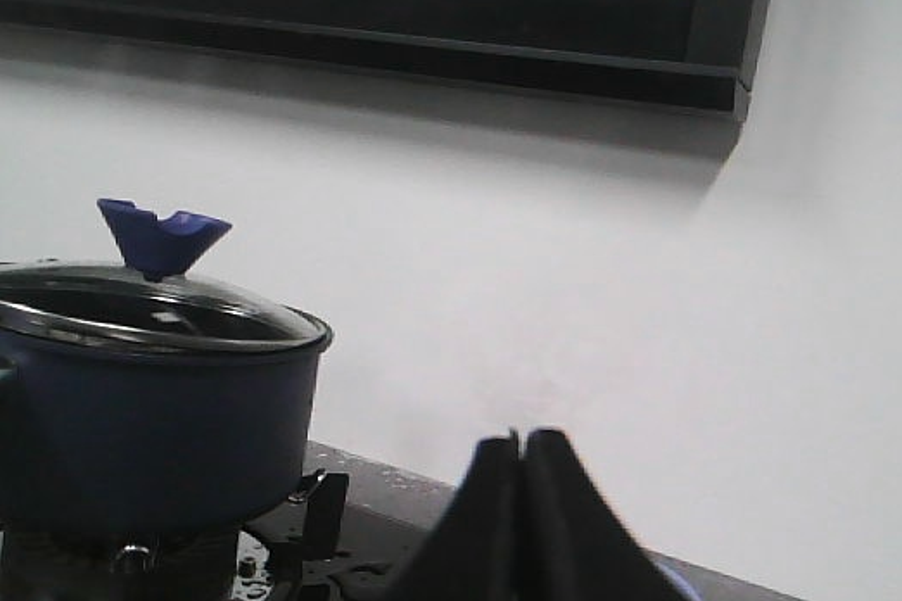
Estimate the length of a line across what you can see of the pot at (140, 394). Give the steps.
Physical size ≈ 14.6 cm
Opposite edges: (151, 213), (151, 536)
Apparent size = 536 − 213 = 323 px
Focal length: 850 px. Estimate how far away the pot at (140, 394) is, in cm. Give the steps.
Depth = focal length × physical size / apparent size = 850 × 14.6 / 323 = 38.4 cm
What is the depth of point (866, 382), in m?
0.550
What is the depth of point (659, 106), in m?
0.536
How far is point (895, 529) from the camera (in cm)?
54.7
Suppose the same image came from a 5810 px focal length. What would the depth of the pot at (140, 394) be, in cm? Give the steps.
Depth = focal length × physical size / apparent size = 5810 × 14.6 / 323 = 262.6 cm
